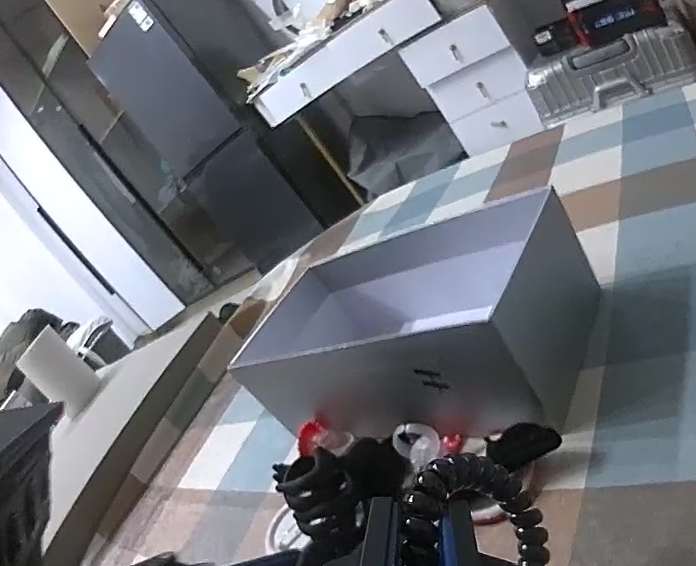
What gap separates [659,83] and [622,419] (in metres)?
1.263

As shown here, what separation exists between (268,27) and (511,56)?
1.234 meters

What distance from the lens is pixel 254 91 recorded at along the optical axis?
194.9 cm

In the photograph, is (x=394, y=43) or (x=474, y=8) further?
(x=394, y=43)

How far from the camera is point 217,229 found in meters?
2.612

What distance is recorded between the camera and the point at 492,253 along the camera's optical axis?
0.275m

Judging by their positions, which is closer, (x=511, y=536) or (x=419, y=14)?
(x=511, y=536)

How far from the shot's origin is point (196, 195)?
7.630ft

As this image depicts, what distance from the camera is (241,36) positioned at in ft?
6.971

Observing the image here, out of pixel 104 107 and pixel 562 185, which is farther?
pixel 104 107

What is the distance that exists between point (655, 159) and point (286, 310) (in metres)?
0.279

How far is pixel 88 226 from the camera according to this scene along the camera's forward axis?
2.903 metres

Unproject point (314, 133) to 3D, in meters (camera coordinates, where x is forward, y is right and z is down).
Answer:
(2.064, -0.145, -0.603)

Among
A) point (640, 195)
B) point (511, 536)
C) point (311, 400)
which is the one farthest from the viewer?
point (640, 195)

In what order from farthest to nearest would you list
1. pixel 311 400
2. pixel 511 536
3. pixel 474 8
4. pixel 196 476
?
pixel 474 8 → pixel 196 476 → pixel 311 400 → pixel 511 536

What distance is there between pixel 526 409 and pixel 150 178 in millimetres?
2665

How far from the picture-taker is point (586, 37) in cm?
113.8

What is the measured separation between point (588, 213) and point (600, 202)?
0.56 inches

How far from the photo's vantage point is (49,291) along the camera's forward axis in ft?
10.177

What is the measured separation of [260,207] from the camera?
2.243m

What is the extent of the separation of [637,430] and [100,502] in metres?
0.423

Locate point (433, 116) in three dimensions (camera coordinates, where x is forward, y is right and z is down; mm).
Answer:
(2008, 320, -670)

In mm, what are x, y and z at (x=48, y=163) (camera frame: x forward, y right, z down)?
(2676, -1756, -764)
